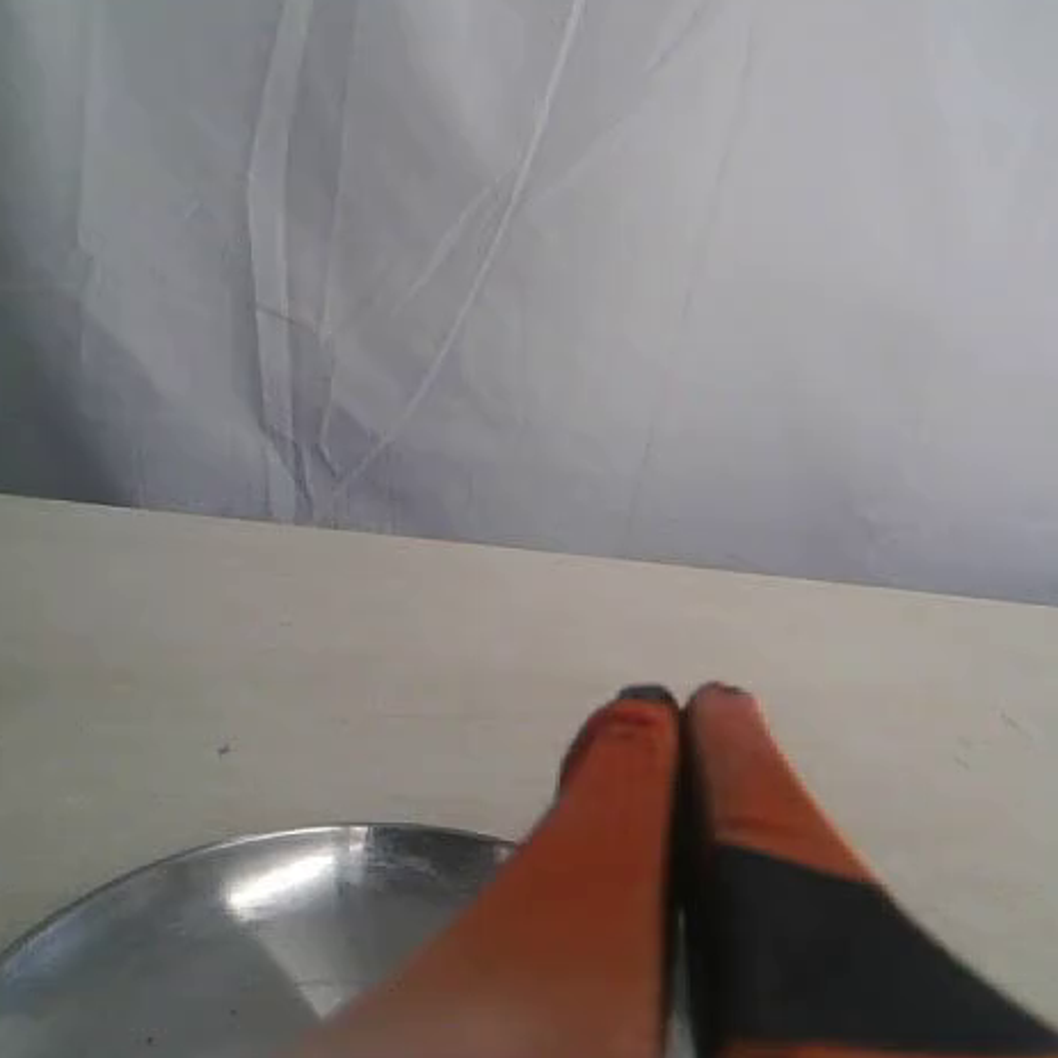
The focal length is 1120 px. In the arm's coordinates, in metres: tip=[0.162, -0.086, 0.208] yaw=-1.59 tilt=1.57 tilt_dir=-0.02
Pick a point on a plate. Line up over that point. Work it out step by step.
Plate: pixel (202, 931)
Where the gripper would land: below the image
Gap right in the image ≈ -0.080 m
Gap up in the image ≈ 0.149 m
Image right, in the arm's axes = (cos(yaw), sin(yaw)) = (cos(-1.59), sin(-1.59)) = (-0.019, -1.000)
Image up, in the arm's axes = (-sin(yaw), cos(yaw)) = (1.000, -0.019)
Move = gap right × image right + gap up × image up = -0.080 × (-0.019, -1.000) + 0.149 × (1.000, -0.019) = (0.151, 0.077) m
Goal = tip + move = (0.162, -0.086) + (0.151, 0.077) = (0.313, -0.009) m
Length of the move = √(0.151² + 0.077²) = 0.169 m
Already lined up (within 0.02 m)? 0.169 ≥ 0.02, so no
